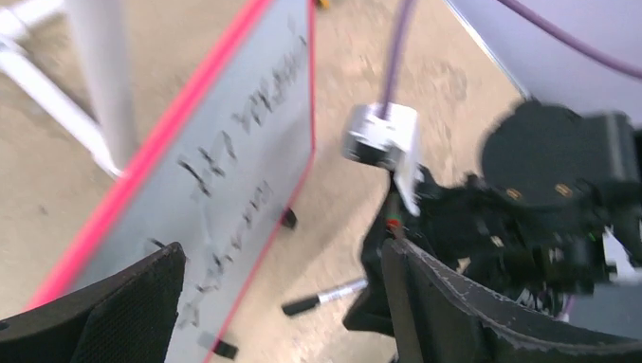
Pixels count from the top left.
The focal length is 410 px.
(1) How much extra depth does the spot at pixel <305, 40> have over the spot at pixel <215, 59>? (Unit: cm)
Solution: 10.1
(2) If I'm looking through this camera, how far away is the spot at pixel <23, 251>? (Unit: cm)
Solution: 37.6
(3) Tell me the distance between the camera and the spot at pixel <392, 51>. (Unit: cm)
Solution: 57.1
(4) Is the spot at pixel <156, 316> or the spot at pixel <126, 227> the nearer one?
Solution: spot at pixel <156, 316>
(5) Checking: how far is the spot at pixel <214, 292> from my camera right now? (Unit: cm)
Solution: 32.8
